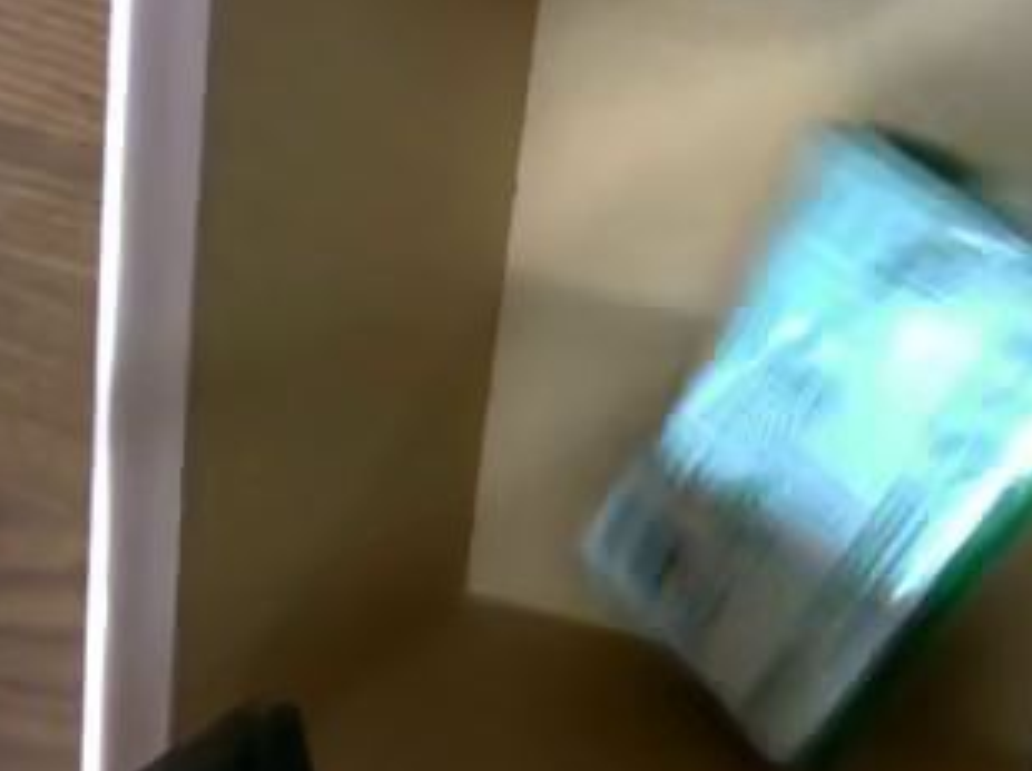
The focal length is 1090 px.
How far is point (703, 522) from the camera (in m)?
0.179
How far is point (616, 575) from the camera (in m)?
0.190
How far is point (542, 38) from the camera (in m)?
0.201
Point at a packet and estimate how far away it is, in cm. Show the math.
Position in the image: (880, 455)
Endpoints: (649, 637), (1014, 228)
Apparent size = sqrt((1014 - 649)^2 + (637 - 228)^2) = 548 px
Physical size: about 9.0 cm
Distance = focal length * physical size / apparent size = 1090 * 9.0 / 548 = 17.9 cm
